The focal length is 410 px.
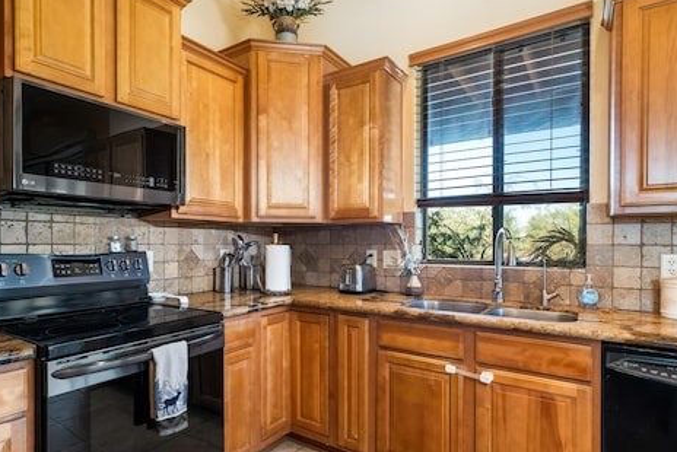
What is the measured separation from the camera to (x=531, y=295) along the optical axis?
234 cm

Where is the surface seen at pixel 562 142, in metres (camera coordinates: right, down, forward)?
(1.20, -0.45, 2.39)

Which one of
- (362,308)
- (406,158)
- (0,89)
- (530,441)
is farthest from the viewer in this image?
(406,158)

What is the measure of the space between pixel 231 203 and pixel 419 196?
1224 millimetres

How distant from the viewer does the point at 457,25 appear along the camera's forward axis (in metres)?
2.67

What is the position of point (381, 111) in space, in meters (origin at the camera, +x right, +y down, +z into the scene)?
(0.24, -0.68, 2.52)

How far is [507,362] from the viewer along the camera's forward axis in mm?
1824

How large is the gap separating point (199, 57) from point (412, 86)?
1.35 metres

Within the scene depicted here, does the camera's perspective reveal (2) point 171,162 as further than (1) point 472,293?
No

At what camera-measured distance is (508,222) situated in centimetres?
252

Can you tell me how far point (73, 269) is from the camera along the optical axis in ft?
5.82

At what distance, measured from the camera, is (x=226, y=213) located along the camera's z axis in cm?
236

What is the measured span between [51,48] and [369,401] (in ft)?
7.13

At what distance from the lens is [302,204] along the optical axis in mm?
2561

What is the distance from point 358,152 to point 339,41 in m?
1.05

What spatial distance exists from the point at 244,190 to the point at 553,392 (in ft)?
6.15

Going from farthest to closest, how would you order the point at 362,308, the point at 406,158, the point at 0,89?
the point at 406,158
the point at 362,308
the point at 0,89

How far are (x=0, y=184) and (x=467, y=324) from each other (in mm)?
1995

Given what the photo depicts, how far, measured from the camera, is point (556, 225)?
94.0 inches

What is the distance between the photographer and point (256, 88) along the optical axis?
8.19 feet

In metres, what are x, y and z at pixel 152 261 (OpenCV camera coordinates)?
(-1.08, 0.21, 2.23)

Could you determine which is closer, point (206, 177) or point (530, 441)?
point (530, 441)
